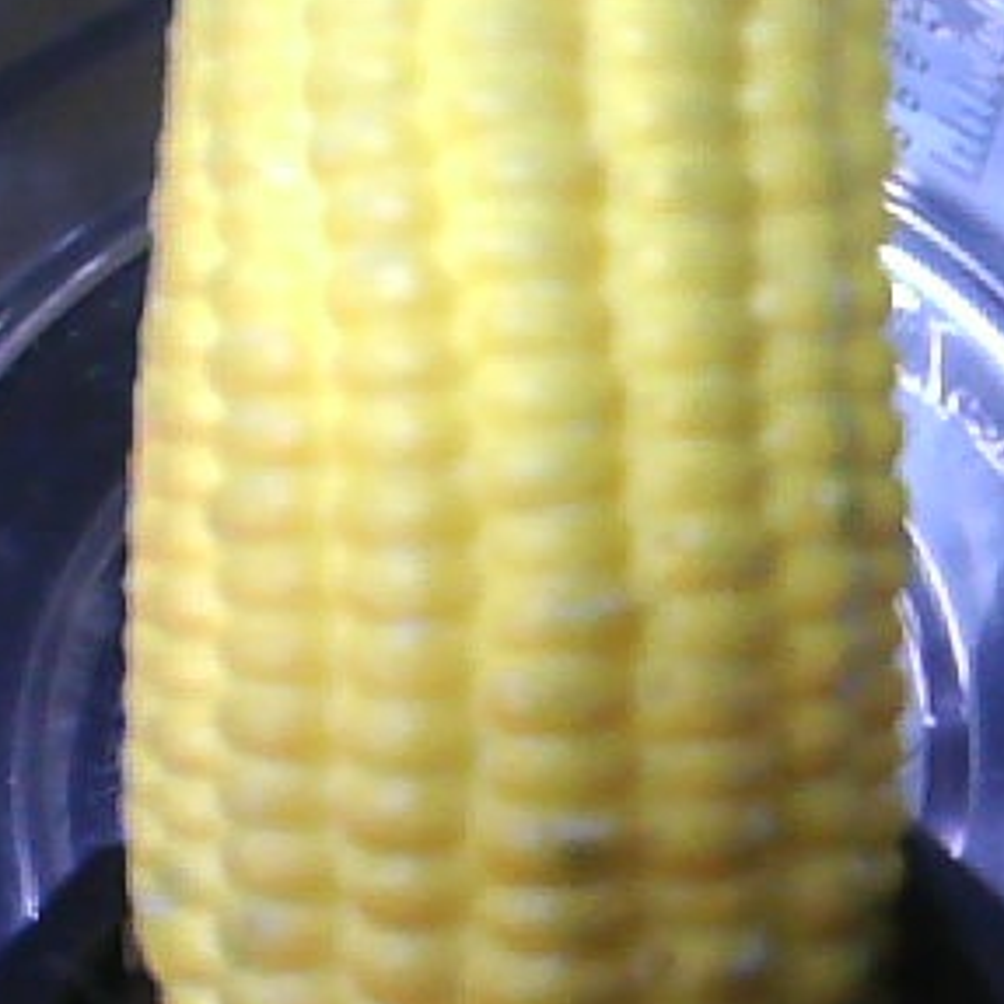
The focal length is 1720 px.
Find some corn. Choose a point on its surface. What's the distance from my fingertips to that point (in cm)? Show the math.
Where the fingertips would meet: at (519, 963), depth ~ 11.7 cm
Corn: at (512, 813), depth ~ 8.4 cm
Ahead = object depth - fingertip depth = 8.4 - 11.7 = -3.3 cm
Right of the fingertips ~ -0.1 cm
Down from the fingertips ~ -1.6 cm
Straight-line distance = sqrt(ahead**2 + right**2 + down**2) = sqrt((-3.3)**2 + (-0.1)**2 + (-1.6)**2) = 3.7 cm
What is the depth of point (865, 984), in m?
0.094
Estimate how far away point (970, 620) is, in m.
0.240
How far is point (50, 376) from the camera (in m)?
0.248
